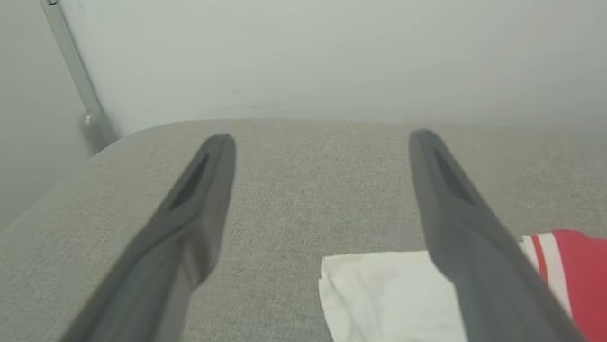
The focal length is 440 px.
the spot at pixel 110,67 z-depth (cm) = 75.0
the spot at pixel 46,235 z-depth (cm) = 36.3
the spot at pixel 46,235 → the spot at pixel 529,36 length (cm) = 54.2
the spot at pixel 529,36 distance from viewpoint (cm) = 50.7
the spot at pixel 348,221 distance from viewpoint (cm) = 30.8
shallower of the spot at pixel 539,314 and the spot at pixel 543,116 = spot at pixel 539,314
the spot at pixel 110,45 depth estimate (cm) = 72.3
